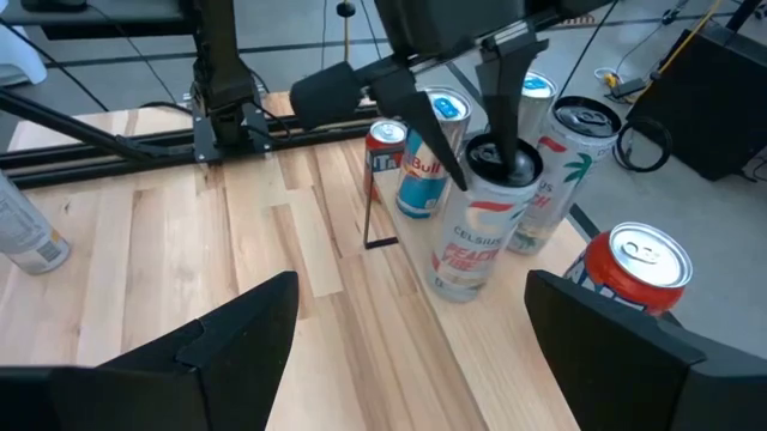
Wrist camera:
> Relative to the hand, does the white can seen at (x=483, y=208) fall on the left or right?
right
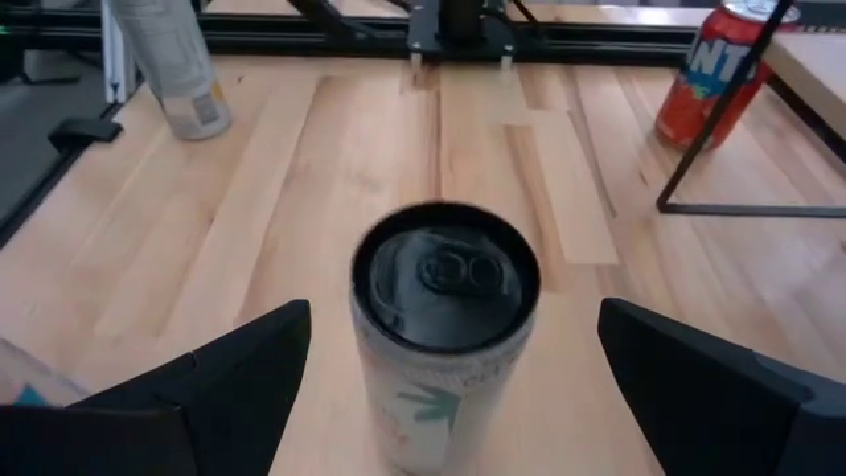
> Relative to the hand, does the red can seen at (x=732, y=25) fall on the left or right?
right
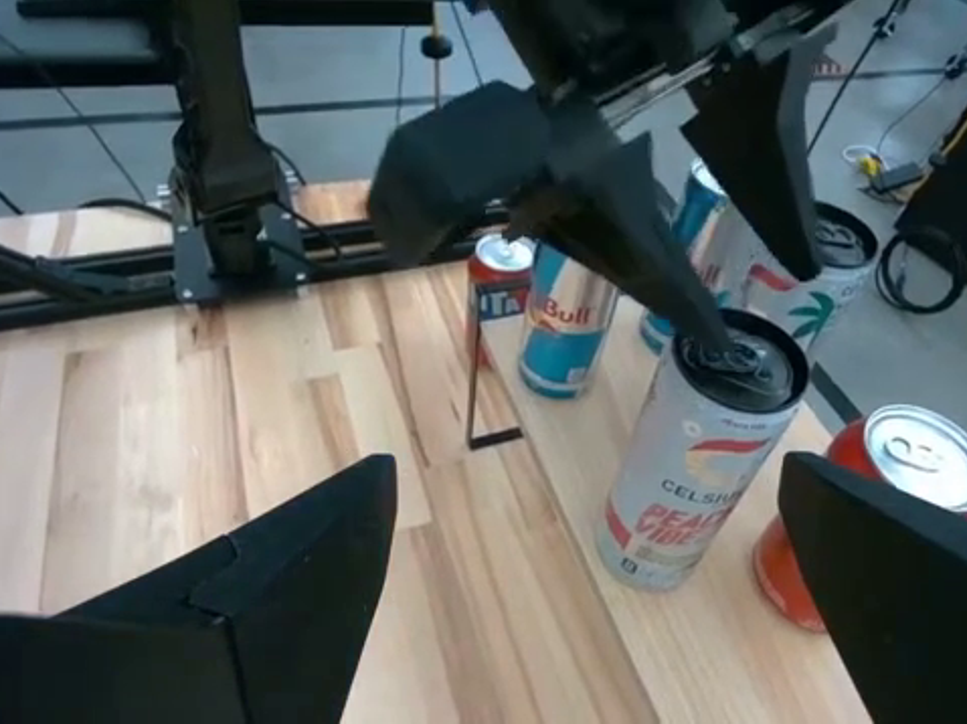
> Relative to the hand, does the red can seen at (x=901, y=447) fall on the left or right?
right
